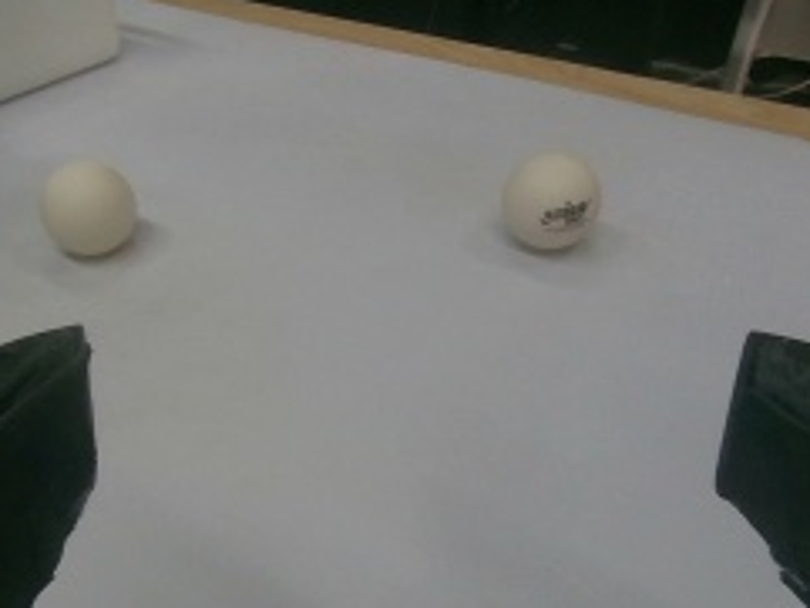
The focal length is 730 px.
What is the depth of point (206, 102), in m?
0.454
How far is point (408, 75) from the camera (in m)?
0.476
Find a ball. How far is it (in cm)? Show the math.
Location: (552, 186)
Edge pixels: (516, 237), (588, 166)
Span in the image = √((588 - 516)² + (237 - 166)²) = 101 px
Physical span ≈ 3.9 cm
Distance = focal length × physical span / span in the image = 730 × 3.9 / 101 = 28.2 cm
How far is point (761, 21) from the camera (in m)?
1.486
